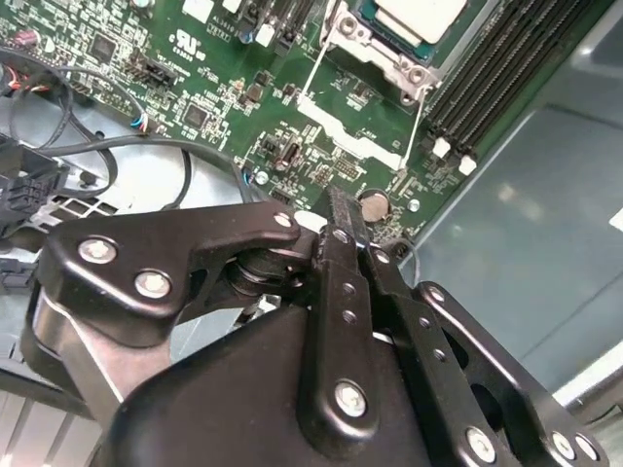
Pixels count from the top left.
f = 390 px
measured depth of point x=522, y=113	9.1in
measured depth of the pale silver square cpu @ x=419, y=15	7.9in
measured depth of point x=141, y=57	8.4in
